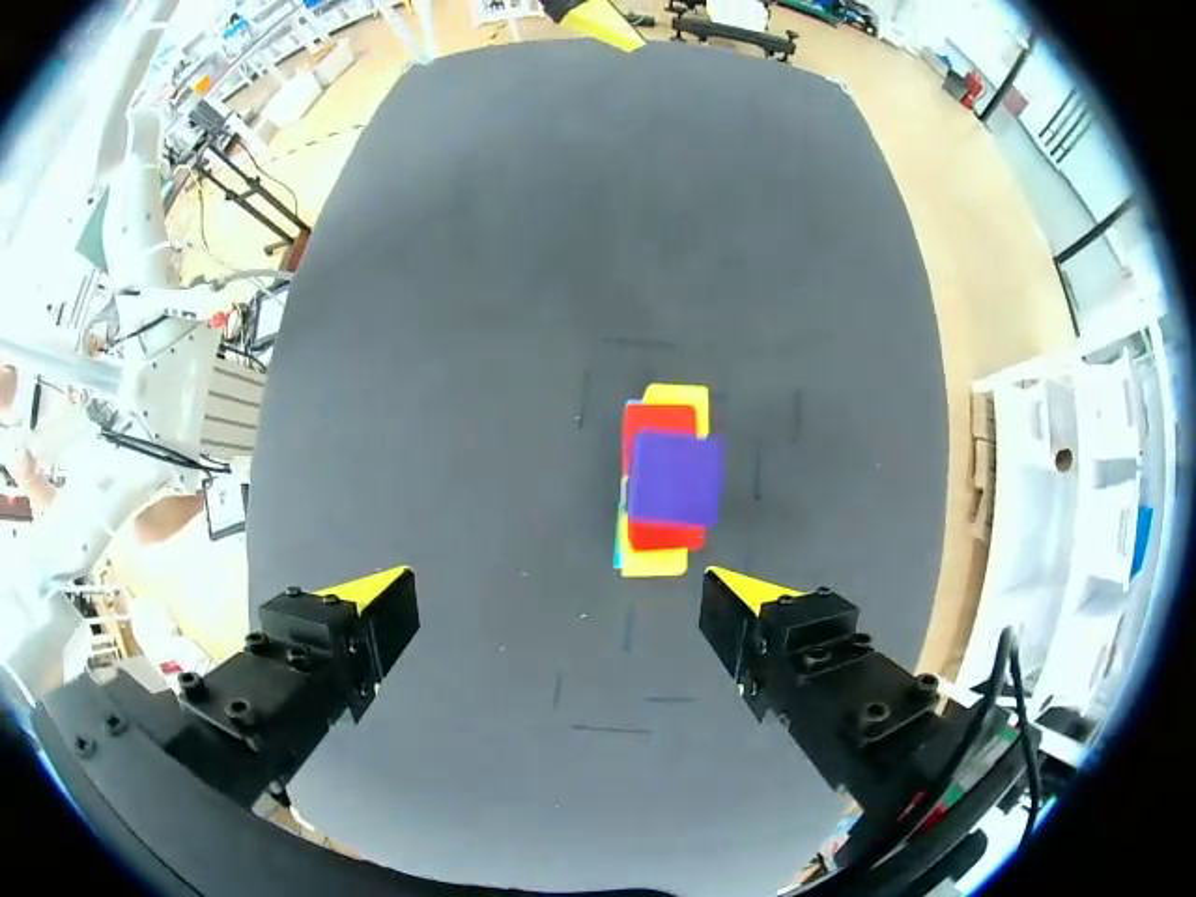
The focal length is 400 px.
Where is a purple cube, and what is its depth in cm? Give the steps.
Position in the image: (675, 486)
Opposite edges: (671, 521), (679, 435)
Apparent size = sqrt((679 - 671)^2 + (521 - 435)^2) = 86 px
True size ≈ 3.3 cm
Distance = focal length * true size / apparent size = 400 * 3.3 / 86 = 15.3 cm
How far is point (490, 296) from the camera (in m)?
0.301
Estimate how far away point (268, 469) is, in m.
0.309
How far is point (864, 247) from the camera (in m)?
0.269
